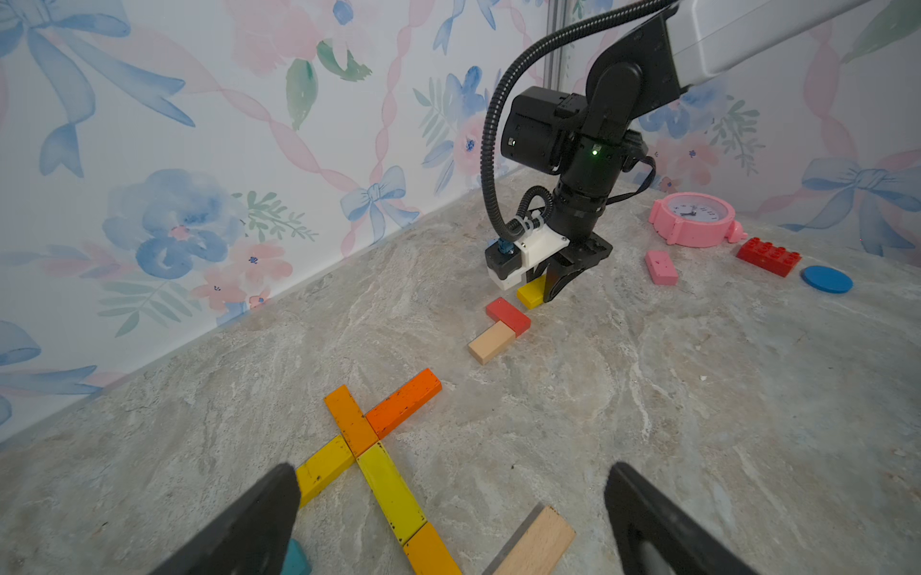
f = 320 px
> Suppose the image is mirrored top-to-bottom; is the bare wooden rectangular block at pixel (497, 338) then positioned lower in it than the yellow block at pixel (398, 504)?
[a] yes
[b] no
[a]
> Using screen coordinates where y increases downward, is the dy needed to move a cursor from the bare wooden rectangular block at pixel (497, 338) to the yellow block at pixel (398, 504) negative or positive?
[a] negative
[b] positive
[b]
